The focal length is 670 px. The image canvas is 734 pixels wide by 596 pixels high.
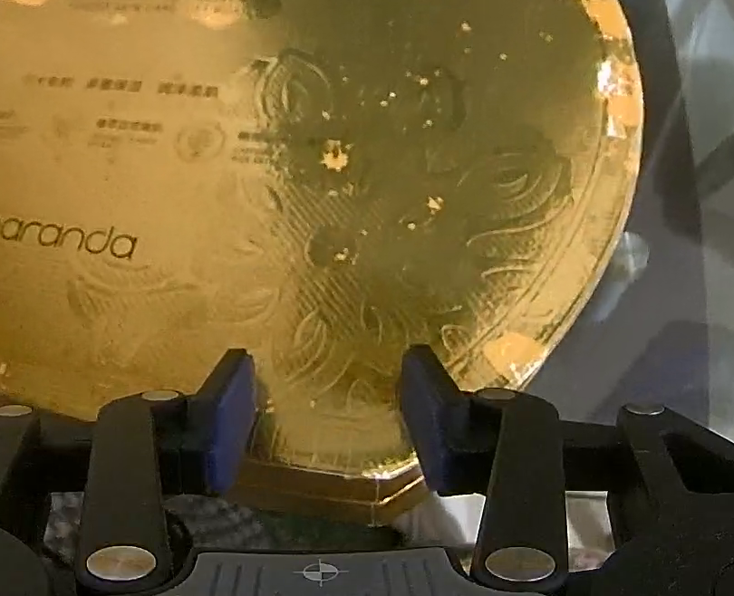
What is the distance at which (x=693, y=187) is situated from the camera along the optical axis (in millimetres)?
369

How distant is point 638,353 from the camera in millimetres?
326

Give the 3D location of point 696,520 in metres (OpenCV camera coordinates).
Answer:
(0.036, 0.025, 0.066)

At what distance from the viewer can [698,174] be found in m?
0.373

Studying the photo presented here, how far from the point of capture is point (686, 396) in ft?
1.038

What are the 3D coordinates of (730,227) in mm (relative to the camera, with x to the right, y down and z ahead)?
(214, -36, 359)

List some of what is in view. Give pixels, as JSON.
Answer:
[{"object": "gold box", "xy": [224, 124]}, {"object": "glass table", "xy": [713, 79]}]

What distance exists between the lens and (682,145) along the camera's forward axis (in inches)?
15.04

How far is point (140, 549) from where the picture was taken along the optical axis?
0.206 feet

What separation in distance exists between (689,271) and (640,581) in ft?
1.079

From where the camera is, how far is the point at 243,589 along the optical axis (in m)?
0.058

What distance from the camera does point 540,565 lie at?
0.205 feet
